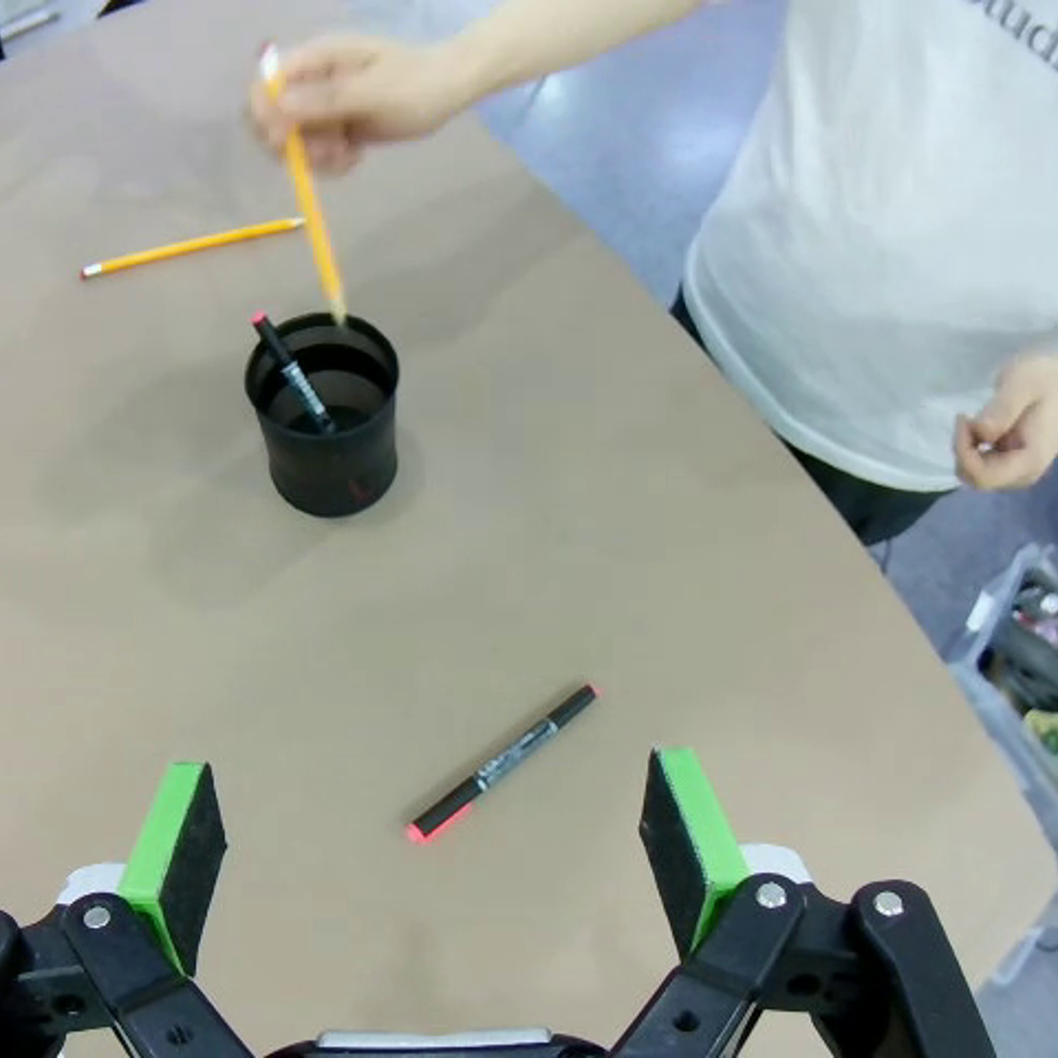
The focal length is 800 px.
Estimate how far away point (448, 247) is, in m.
0.582
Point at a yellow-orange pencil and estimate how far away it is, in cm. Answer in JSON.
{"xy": [98, 270], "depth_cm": 56.1}
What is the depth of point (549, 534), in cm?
49.3
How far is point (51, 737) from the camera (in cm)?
43.2
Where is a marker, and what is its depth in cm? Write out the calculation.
Position in the image: (455, 803)
Edges: (410, 840), (596, 692)
Size in pixels = √((596 − 410)² + (840 − 692)²) = 238 px
Actual size ≈ 13.4 cm
Distance from the camera = focal length × actual size / size in pixels = 800 × 13.4 / 238 = 45.0 cm
